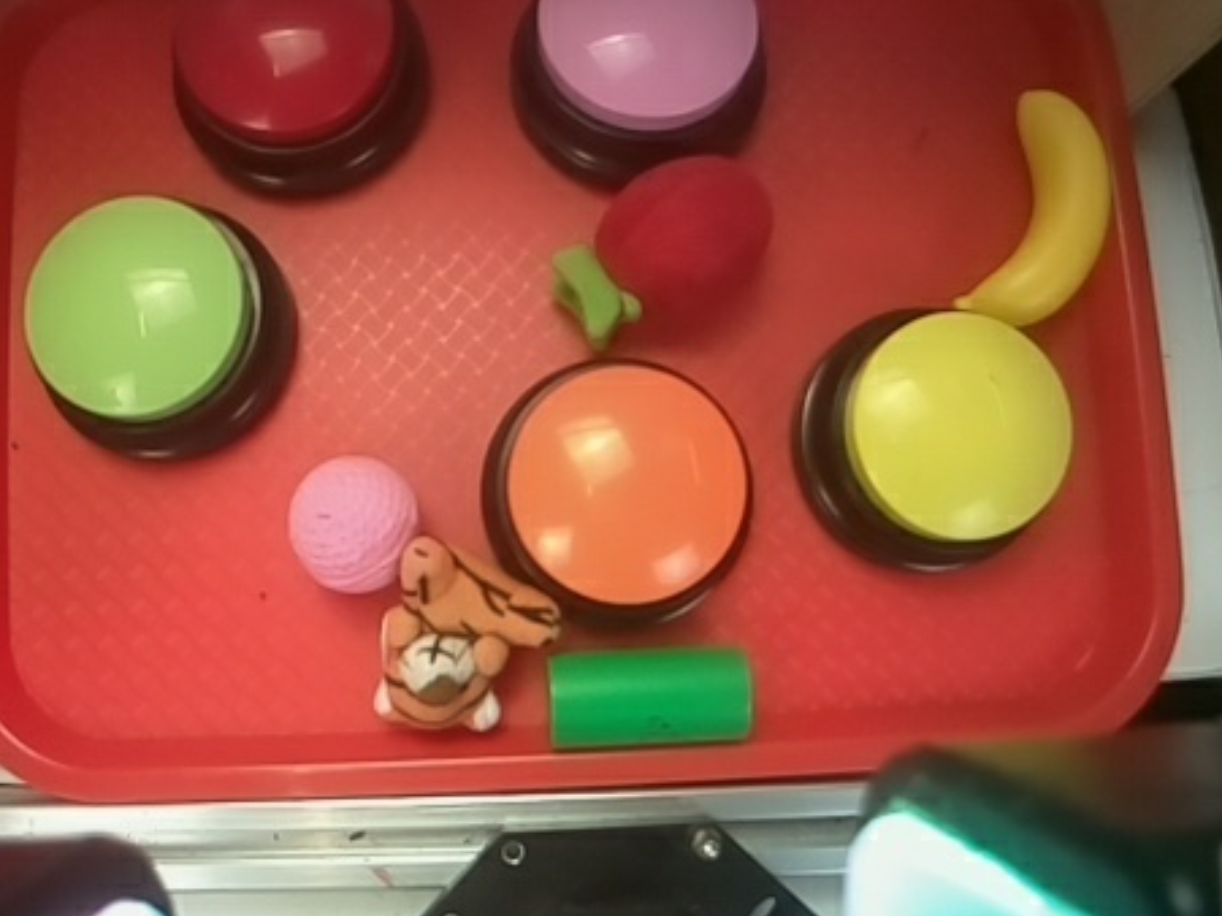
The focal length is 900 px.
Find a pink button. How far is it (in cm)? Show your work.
Location: (646, 44)
Opposite edges: (535, 29), (757, 29)
Apparent size = 757 − 535 = 222 px
True size ≈ 7.1 cm
Distance from the camera = focal length × true size ÷ apparent size = 900 × 7.1 ÷ 222 = 28.8 cm
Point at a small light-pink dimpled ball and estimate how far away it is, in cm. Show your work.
Location: (353, 524)
Opposite edges: (320, 583), (381, 462)
Apparent size = √((381 − 320)² + (583 − 462)²) = 136 px
True size ≈ 4.1 cm
Distance from the camera = focal length × true size ÷ apparent size = 900 × 4.1 ÷ 136 = 27.1 cm
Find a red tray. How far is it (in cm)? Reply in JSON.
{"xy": [60, 695], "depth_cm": 29.0}
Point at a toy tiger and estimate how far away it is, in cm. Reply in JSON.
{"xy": [448, 635], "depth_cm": 27.1}
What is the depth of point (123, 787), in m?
0.28
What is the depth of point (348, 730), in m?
0.29
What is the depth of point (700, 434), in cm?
26.9
